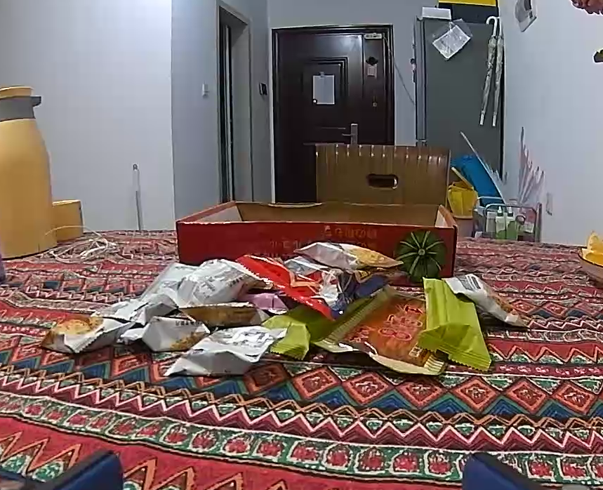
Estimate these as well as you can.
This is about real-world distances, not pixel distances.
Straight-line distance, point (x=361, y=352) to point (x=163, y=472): 0.2 m.
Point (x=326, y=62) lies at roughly 5.0 m from the camera.
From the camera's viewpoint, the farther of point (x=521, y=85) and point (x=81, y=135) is point (x=81, y=135).
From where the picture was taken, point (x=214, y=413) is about 0.3 m away.
